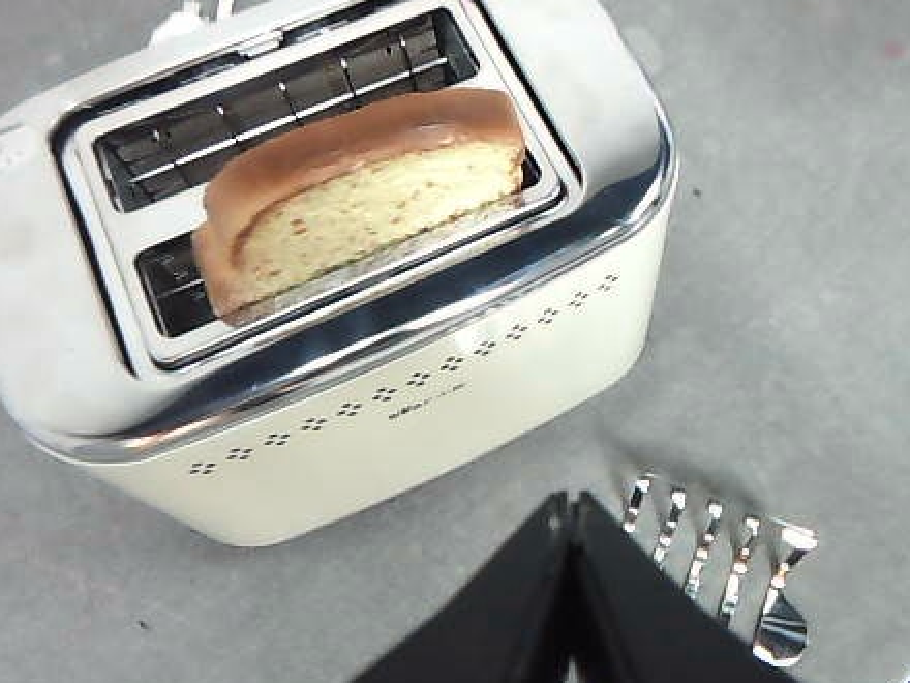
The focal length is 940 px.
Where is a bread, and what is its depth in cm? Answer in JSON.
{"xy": [340, 187], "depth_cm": 28.2}
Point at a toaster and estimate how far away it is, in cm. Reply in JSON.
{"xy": [418, 357], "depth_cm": 32.1}
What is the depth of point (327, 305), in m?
0.306
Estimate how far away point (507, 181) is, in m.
0.314
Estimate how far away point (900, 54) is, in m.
0.570
